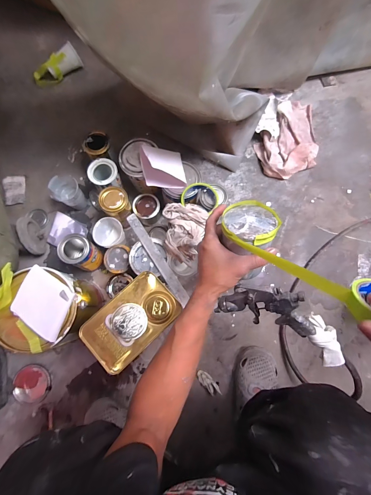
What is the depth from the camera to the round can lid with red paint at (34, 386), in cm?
62.9
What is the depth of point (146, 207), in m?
0.67
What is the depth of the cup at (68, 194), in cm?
69.5
